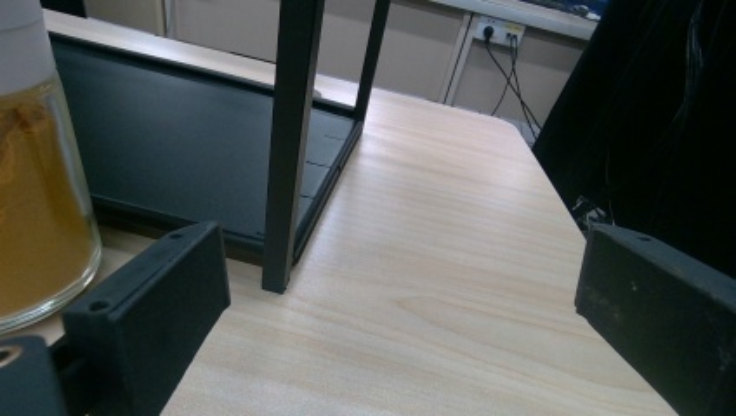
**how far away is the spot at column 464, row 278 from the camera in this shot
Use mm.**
The distance between the lens and the spot at column 464, row 278 is 163 millimeters.

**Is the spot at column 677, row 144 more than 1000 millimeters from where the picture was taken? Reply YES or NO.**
NO

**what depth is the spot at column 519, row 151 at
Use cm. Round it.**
Relative to the camera, the spot at column 519, row 151 sits at a depth of 31 centimeters.

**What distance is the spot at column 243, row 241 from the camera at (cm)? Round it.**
Seen from the camera, the spot at column 243, row 241 lies at a depth of 13 centimeters.

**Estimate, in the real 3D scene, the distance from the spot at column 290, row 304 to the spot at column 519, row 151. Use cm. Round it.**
The distance separating the spot at column 290, row 304 and the spot at column 519, row 151 is roughly 24 centimeters.

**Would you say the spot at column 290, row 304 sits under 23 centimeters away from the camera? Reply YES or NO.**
YES

